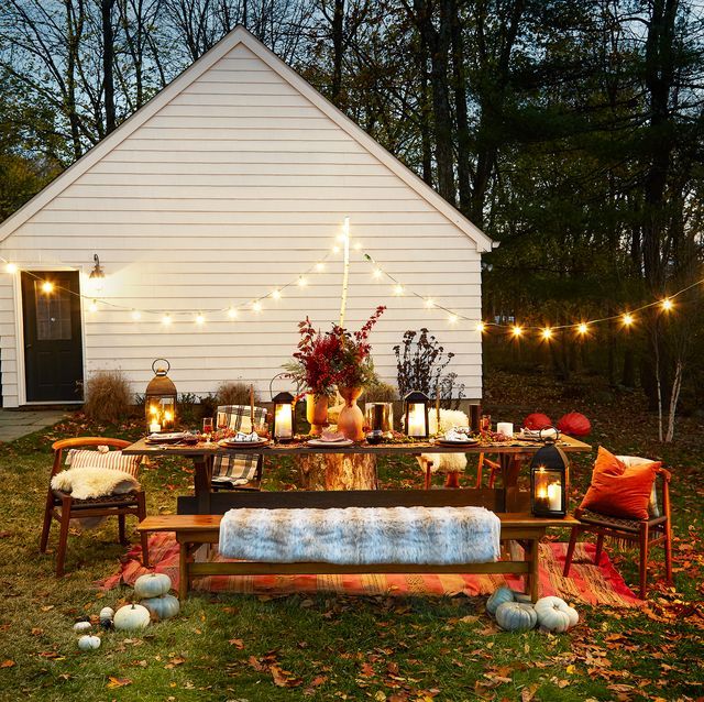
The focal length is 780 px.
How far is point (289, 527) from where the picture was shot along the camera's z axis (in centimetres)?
428

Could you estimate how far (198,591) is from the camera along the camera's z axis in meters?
4.78

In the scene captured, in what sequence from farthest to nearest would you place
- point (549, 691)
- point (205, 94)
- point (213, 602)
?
point (205, 94) > point (213, 602) > point (549, 691)

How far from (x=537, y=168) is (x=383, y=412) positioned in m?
16.4

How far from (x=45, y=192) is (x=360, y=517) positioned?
8.53 metres

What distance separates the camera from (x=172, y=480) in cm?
791

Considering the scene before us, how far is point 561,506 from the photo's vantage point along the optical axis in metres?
4.62

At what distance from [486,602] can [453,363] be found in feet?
23.4

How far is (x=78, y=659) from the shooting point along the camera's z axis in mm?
3844

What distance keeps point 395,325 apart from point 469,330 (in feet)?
3.65

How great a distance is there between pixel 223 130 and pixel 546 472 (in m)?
8.20

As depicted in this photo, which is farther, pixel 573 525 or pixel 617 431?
pixel 617 431

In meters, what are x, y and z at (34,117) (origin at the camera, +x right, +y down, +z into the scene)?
(-7.60, -5.60, 18.62)

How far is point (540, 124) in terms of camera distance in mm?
11797

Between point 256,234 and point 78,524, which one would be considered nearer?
point 78,524

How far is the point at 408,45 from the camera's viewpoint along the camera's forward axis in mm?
18500

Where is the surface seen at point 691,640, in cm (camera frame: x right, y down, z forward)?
(182, 156, 418)

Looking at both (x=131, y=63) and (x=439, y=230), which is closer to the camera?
(x=439, y=230)

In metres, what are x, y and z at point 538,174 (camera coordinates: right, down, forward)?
(5.03, -4.76, 20.98)

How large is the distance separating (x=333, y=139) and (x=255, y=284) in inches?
94.2

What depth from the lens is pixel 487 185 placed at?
21.9 metres

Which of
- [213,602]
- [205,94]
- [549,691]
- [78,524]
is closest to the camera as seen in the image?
[549,691]

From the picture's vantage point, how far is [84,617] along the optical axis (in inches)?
172
